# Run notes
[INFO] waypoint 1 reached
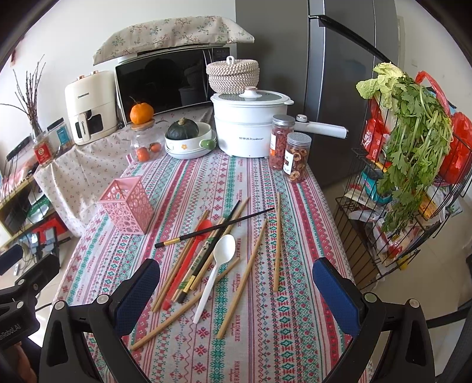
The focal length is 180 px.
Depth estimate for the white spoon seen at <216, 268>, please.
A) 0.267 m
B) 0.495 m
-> A
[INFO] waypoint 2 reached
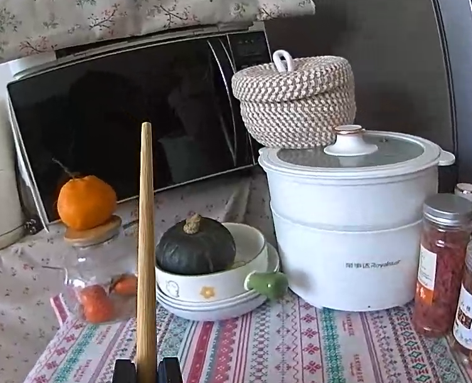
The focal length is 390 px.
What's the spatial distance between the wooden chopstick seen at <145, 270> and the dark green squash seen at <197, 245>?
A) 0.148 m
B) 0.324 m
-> B
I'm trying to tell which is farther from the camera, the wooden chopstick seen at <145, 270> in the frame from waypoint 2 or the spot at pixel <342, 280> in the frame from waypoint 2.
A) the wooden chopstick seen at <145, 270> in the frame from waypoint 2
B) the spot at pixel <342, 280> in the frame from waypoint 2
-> B
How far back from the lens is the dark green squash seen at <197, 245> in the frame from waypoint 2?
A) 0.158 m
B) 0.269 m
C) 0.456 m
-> C
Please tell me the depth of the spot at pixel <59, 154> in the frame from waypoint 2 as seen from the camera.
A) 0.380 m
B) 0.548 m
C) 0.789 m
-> B
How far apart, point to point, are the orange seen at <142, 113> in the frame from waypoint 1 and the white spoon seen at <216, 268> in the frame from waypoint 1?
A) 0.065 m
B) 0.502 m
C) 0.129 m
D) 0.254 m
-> B
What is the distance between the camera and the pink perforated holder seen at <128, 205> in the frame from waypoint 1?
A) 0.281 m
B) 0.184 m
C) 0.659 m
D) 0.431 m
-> A
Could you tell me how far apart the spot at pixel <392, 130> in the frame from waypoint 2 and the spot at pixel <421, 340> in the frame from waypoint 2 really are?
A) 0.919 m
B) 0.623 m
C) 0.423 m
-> C
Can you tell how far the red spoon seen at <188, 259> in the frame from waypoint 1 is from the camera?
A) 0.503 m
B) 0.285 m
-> B
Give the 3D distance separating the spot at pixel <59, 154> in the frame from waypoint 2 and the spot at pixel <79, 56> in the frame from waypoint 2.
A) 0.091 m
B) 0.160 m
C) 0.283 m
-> B
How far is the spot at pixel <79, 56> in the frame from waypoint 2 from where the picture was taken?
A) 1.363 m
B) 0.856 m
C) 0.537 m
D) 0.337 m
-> C
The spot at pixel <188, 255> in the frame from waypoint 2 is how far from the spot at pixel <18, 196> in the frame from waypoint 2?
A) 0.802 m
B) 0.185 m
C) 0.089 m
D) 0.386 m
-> D
